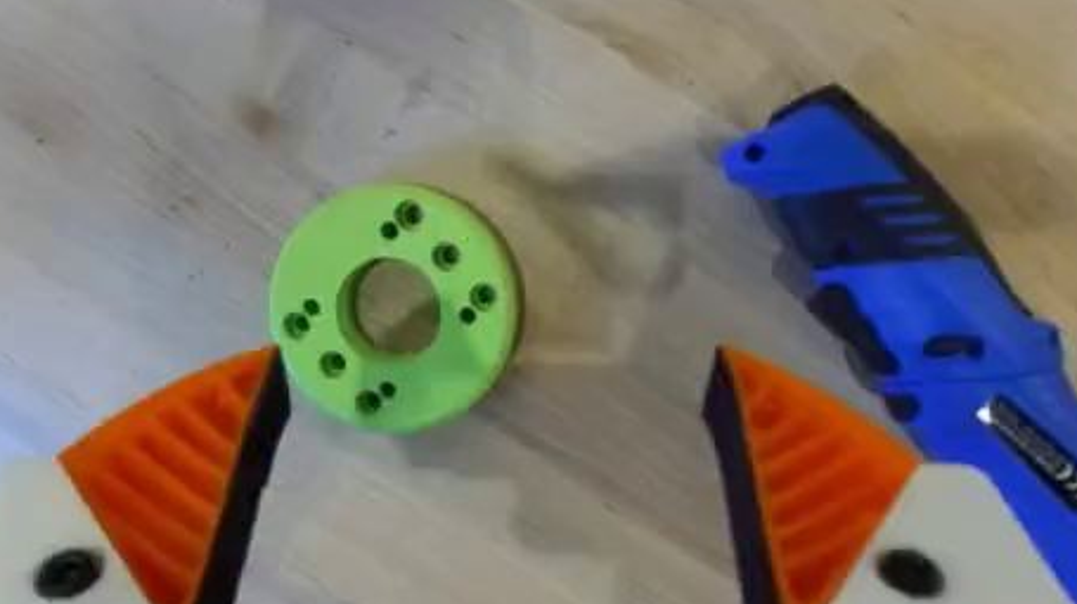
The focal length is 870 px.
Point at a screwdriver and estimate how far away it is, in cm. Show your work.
Position in the image: (955, 363)
Edge pixels: (908, 433), (1044, 322)
Size in the image = √((1044 − 908)² + (433 − 322)²) = 176 px
Real size ≈ 5.0 cm
Distance from the camera = focal length × real size / size in the image = 870 × 5.0 / 176 = 24.7 cm
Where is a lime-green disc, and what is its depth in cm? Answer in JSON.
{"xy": [396, 309], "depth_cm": 32.3}
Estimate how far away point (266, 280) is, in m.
0.332
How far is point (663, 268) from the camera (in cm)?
31.0
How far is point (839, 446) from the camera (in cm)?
14.6
